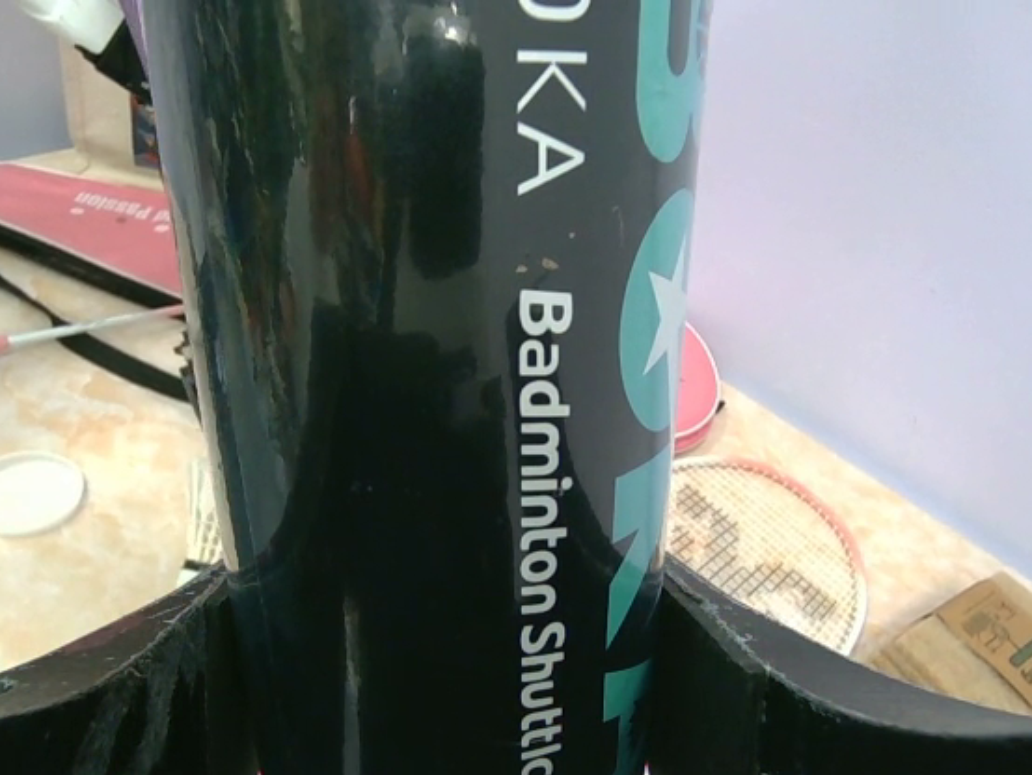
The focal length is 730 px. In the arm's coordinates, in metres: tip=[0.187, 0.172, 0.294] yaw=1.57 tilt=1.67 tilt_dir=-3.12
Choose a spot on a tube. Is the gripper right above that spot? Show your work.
Tube: pixel (440, 373)
Spot straight below the gripper: below the image
Offset right in the image ≈ -0.017 m
Offset up in the image ≈ -0.033 m (measured parallel to the ground, though from here the point appears above the landing spot)
Image right, in the arm's axes = (cos(yaw), sin(yaw)) = (cos(1.57), sin(1.57)) = (0.001, 1.000)
Image up, in the arm's axes = (-sin(yaw), cos(yaw)) = (-1.000, 0.001)
Move = offset right × image right + offset up × image up = -0.017 × (0.001, 1.000) + (-0.033) × (-1.000, 0.001) = (0.033, -0.017) m
New position = tip + move = (0.187, 0.172) + (0.033, -0.017) = (0.220, 0.155) m
Length of the move = √(0.033² + (-0.017)²) = 0.037 m
Lined up (within 0.02 m)? 0.037 ≥ 0.02, so no
